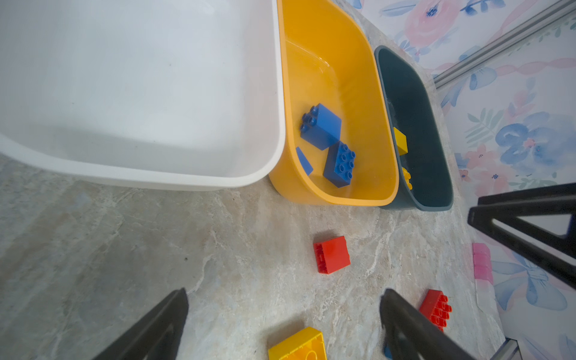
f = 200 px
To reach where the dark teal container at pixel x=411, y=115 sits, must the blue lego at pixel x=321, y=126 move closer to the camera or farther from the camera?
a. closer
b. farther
b.
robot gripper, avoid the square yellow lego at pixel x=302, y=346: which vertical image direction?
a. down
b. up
b.
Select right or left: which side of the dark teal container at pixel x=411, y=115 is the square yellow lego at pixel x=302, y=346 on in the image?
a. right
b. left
b.
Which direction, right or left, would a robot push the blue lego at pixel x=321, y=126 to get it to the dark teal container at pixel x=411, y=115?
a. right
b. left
a.
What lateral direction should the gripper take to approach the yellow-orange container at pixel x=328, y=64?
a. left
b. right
b.
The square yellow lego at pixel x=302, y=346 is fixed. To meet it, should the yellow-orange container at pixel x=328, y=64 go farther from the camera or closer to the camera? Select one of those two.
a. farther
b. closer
b.
